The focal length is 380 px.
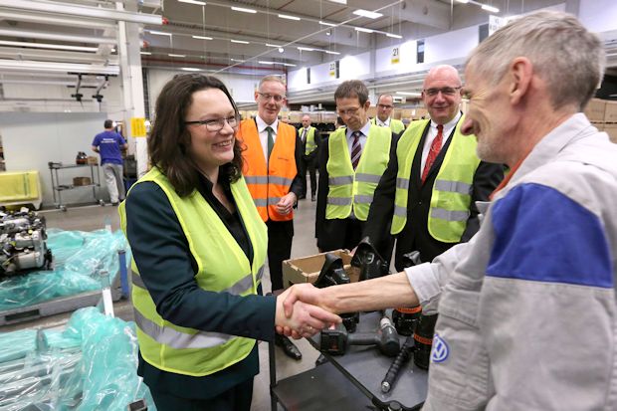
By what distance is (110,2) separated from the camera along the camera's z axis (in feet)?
14.2

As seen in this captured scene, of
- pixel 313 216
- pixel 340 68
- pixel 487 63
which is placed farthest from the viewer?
pixel 340 68

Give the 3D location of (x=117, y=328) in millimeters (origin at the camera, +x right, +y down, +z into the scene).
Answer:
(-1120, 725, 2219)

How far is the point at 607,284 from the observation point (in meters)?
0.49

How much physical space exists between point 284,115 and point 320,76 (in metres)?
6.34

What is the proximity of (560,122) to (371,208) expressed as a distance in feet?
5.82

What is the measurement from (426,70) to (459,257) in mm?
10649

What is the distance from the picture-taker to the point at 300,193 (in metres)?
2.95

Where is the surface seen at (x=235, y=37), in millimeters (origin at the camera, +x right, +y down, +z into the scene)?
(-2503, -5755, 12914)

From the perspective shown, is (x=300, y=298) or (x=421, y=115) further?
(x=421, y=115)

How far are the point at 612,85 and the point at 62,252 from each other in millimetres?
10415

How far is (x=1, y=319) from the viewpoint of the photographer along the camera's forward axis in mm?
3039

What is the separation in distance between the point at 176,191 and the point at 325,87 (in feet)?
44.2

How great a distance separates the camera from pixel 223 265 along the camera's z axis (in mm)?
1100

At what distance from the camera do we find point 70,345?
216 cm

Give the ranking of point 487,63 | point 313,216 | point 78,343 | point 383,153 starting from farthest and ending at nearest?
point 313,216, point 383,153, point 78,343, point 487,63

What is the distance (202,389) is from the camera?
3.65 ft

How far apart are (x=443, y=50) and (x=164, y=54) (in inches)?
426

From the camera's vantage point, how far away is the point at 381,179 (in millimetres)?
2416

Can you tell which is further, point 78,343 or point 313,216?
point 313,216

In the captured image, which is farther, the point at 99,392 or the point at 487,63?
the point at 99,392

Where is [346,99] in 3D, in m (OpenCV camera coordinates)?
(0.29, -0.81, 2.87)

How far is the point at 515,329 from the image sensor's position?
52cm
